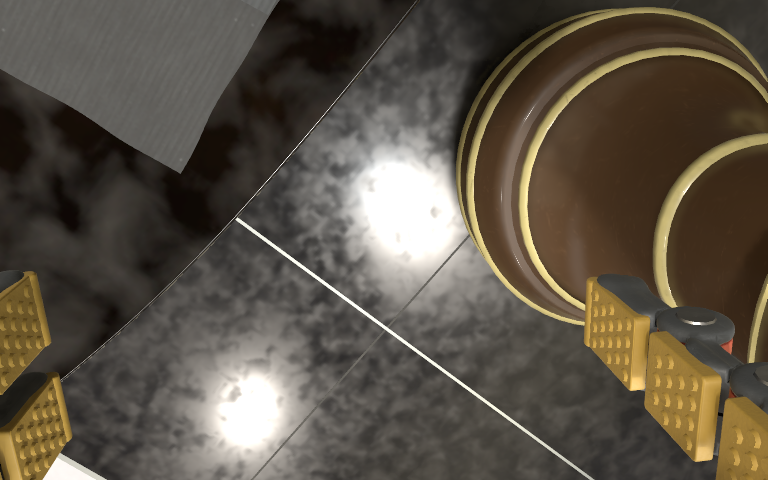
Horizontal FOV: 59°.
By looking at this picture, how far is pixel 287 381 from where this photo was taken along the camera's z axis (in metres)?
1.318

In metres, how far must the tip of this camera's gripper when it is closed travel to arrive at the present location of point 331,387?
1.199

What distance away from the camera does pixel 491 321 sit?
132.2 cm

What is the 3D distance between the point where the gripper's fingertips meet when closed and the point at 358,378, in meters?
1.192

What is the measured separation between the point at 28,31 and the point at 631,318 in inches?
14.91

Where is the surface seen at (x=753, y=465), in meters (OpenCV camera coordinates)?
(0.059, 0.036, 0.107)

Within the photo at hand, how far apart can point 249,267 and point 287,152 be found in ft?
2.769

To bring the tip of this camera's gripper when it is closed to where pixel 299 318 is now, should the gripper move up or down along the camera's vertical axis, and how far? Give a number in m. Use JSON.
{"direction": "down", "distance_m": 0.126}

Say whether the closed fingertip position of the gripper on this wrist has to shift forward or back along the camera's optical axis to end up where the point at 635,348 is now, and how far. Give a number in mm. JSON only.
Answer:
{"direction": "back", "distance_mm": 20}

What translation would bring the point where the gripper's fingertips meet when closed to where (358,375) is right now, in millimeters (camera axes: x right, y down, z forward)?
(-36, 244, 1163)

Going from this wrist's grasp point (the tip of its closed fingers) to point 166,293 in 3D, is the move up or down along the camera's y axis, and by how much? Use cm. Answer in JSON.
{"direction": "down", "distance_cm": 7.5}

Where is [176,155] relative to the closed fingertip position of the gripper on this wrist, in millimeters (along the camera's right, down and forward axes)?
(-114, -75, 250)

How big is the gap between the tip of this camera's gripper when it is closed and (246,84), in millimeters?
278

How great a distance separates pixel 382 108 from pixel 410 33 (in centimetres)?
13.4

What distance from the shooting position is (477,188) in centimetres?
109.9

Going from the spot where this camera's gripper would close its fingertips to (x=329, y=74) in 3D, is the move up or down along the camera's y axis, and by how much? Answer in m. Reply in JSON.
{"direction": "up", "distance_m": 0.124}

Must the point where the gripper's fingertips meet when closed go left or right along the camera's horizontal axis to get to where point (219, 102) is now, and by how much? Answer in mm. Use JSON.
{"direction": "left", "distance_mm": 86}

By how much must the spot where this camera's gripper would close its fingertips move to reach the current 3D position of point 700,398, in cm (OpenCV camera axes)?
(7.1, 0.6, -4.5)

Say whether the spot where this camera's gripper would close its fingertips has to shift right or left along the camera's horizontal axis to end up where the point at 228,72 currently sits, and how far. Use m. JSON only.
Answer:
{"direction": "left", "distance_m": 0.080}

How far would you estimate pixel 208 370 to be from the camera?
1.295 meters
